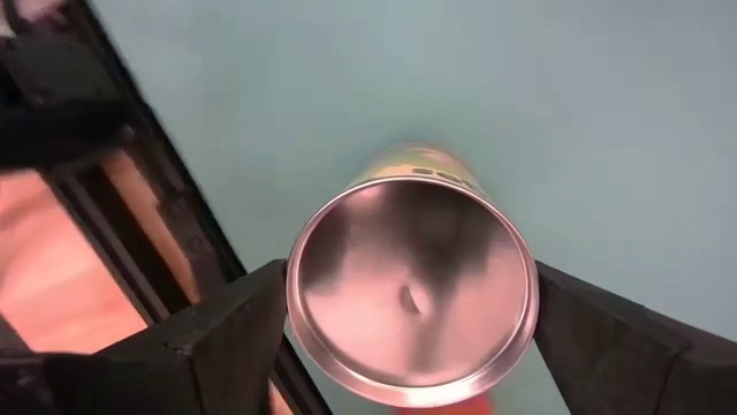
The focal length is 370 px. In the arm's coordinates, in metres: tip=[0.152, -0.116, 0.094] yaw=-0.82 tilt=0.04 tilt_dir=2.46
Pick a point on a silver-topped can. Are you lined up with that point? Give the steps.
Silver-topped can: at (411, 288)
Where the gripper would land: (406, 276)
Error right in the image ≈ 0.001 m
Error up in the image ≈ -0.001 m
Image right, in the arm's axes = (cos(yaw), sin(yaw)) = (cos(-0.82), sin(-0.82)) = (0.682, -0.731)
Image up, in the arm's axes = (-sin(yaw), cos(yaw)) = (0.731, 0.682)
Move = error right * image right + error up * image up = 0.001 * (0.682, -0.731) + (-0.001) * (0.731, 0.682) = (0.000, -0.001) m
New position = tip + move = (0.152, -0.116) + (0.000, -0.001) = (0.152, -0.117) m
Distance to move = sqrt(0.000^2 + (-0.001)^2) = 0.001 m
Lined up (within 0.02 m)? 0.001 < 0.02, so yes
